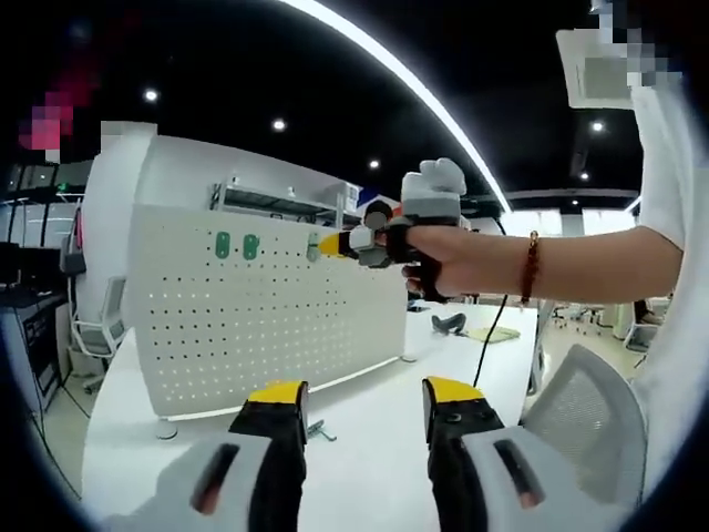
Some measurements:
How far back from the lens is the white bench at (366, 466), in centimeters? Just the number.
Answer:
25.1
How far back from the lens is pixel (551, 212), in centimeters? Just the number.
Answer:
409.3
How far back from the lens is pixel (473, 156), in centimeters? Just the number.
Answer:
258.5
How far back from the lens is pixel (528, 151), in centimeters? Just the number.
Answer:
272.6
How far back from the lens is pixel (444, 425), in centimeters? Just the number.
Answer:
6.7
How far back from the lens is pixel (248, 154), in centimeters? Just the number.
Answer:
261.0
